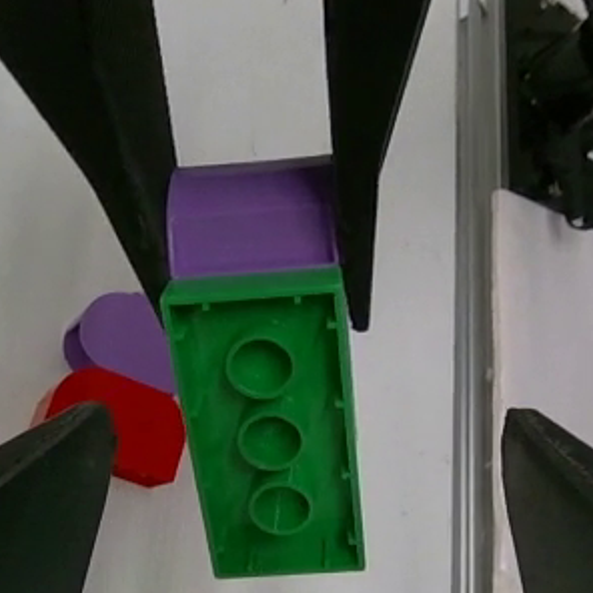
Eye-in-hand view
Q1. Seen from the camera, which direction should I sweep my arm to get from the purple block near [241, 219] over to the red block near [149, 417]: right or left?
A1. Left

Q2. If the image's left-right axis were reversed, which side of the green block near [259, 347] would the red block near [149, 417] be on: left or right?
A2. Right

Q3. Ranking the objects by how close they appear to the image's bottom edge, closest first, does the purple block near [241, 219] rank above the green block near [259, 347]?
A3. No

